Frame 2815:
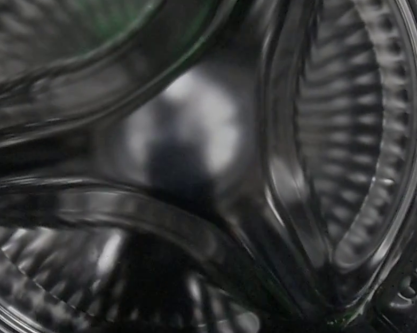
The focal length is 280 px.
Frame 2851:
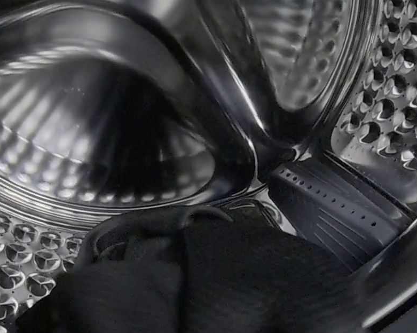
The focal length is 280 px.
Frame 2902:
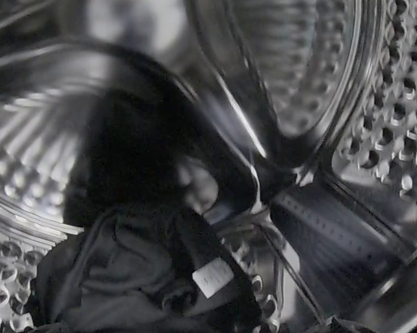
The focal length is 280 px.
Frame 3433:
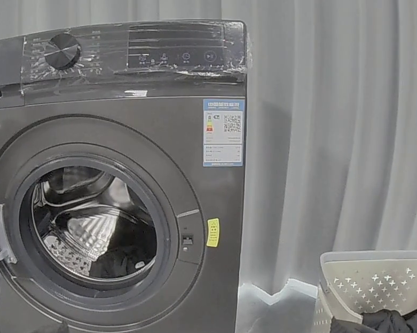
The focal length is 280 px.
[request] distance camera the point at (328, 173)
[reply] 93.9 centimeters.
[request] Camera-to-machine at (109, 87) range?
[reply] 42.0 centimeters.
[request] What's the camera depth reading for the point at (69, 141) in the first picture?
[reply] 15.1 centimeters.
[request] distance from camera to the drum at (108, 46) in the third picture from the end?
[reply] 21.2 centimeters.
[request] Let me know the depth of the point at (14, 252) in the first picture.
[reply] 18.5 centimeters.
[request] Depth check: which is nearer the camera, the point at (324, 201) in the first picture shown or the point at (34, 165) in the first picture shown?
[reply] The point at (34, 165) in the first picture shown.
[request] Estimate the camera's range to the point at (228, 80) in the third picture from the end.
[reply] 25.4 centimeters.
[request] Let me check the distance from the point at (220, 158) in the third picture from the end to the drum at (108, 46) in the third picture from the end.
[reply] 16.1 centimeters.
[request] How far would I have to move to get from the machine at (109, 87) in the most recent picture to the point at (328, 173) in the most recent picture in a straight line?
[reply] 79.3 centimeters.
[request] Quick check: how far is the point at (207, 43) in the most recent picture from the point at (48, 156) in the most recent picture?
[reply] 33.4 centimeters.
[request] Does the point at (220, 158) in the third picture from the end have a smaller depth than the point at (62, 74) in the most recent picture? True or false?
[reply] True.
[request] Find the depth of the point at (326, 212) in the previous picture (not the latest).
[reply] 24.5 centimeters.
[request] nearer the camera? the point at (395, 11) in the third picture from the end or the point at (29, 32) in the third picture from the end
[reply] The point at (29, 32) in the third picture from the end.
